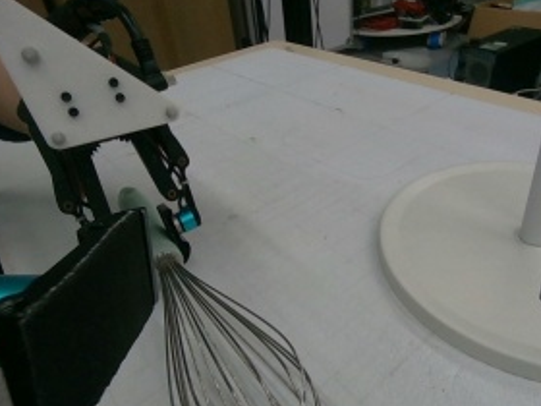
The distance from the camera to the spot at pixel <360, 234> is 12.3 inches.
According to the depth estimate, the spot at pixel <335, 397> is 8.3 inches from the camera.
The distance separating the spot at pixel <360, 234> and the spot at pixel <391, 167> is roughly 4.1 inches.
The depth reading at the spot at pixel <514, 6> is 90.7 inches.
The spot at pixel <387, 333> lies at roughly 9.3 inches from the camera.
